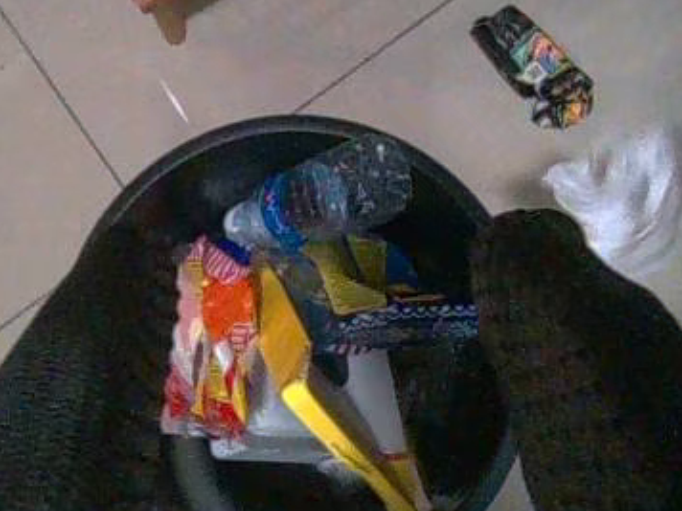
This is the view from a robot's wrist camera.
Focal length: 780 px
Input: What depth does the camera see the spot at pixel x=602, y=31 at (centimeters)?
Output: 71 centimeters
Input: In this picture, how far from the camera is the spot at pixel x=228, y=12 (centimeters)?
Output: 73 centimeters
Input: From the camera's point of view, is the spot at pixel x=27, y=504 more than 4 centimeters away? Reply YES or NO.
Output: YES
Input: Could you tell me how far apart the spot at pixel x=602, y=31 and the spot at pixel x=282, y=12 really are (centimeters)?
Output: 29 centimeters
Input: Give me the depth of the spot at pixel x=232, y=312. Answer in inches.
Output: 18 inches
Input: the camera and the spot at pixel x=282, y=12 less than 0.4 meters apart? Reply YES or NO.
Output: NO
